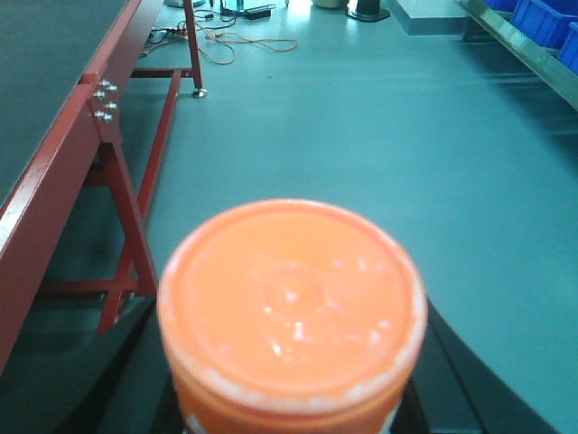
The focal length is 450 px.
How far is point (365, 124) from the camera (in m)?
2.111
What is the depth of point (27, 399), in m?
0.074
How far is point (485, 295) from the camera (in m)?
1.420
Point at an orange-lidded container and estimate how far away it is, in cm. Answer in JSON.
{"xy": [291, 303], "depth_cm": 8.6}
